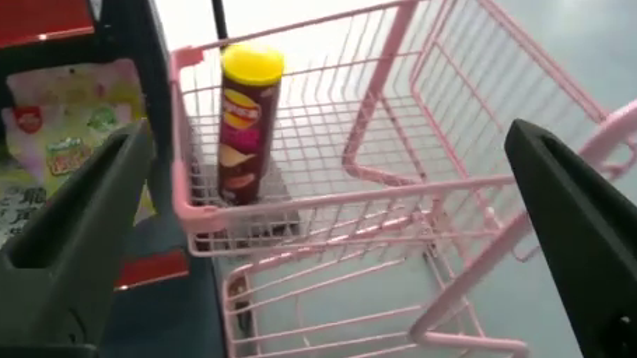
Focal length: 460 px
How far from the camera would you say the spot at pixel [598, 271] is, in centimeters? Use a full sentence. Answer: In camera coordinates, the spot at pixel [598, 271] has a depth of 9 cm.
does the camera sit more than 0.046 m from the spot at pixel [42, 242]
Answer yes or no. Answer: Yes
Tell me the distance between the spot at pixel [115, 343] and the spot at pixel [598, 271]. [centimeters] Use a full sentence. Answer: The spot at pixel [115, 343] and the spot at pixel [598, 271] are 106 cm apart.
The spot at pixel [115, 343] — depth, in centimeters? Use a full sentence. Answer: Relative to the camera, the spot at pixel [115, 343] sits at a depth of 97 cm.
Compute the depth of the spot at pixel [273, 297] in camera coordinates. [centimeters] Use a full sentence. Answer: Measured from the camera, the spot at pixel [273, 297] is 119 cm away.
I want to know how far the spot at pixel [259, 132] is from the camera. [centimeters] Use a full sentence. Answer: The depth of the spot at pixel [259, 132] is 50 cm.
